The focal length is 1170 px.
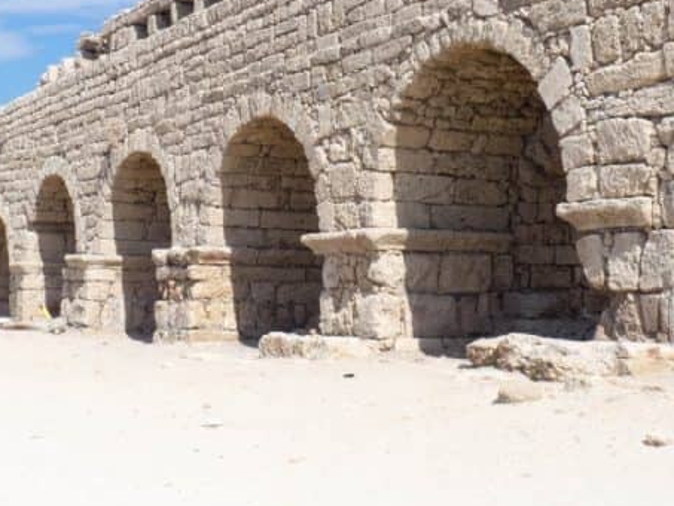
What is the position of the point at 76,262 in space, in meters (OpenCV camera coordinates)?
(-3.16, 0.13, 14.10)

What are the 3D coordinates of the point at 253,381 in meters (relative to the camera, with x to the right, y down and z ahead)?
(-0.55, 0.84, 7.82)

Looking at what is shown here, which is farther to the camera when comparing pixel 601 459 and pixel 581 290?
pixel 581 290

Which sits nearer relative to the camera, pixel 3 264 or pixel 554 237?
pixel 554 237

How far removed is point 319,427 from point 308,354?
2729 millimetres

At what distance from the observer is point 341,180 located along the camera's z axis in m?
9.02

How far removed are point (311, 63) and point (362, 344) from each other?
2394 millimetres

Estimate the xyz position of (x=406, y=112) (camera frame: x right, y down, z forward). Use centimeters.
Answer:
(51, -103, 862)

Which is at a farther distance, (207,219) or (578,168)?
(207,219)

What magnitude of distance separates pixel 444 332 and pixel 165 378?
2080mm

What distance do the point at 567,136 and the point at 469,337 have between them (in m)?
2.39

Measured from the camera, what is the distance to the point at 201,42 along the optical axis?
1128cm

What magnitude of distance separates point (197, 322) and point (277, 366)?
2881 millimetres

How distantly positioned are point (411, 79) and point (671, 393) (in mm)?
3339

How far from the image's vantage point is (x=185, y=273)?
11410 mm

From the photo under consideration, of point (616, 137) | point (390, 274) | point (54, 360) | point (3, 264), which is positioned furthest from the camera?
point (3, 264)

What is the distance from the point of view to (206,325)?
11269 mm

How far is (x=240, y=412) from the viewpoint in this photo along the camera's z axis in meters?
6.75

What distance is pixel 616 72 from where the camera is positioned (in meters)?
6.79

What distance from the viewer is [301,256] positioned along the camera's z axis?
11937 millimetres

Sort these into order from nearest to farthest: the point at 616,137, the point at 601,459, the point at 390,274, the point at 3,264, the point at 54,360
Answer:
the point at 601,459 → the point at 616,137 → the point at 390,274 → the point at 54,360 → the point at 3,264

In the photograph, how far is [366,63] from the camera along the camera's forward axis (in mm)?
8829

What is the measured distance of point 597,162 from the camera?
22.6 ft
